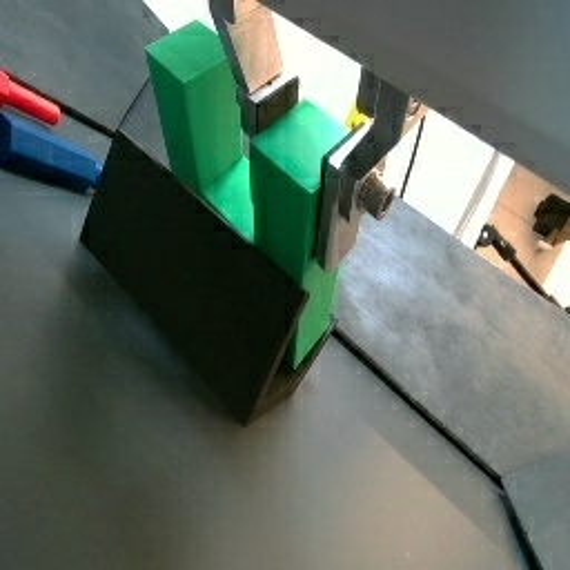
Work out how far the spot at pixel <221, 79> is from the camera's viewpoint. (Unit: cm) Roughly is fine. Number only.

16

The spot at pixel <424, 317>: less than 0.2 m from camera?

nope

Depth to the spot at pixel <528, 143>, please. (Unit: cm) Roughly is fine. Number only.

6

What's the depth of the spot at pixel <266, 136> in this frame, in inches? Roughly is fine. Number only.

5

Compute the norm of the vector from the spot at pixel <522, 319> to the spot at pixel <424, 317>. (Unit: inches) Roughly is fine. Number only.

5

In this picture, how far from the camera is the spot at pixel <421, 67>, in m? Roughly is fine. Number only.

0.07

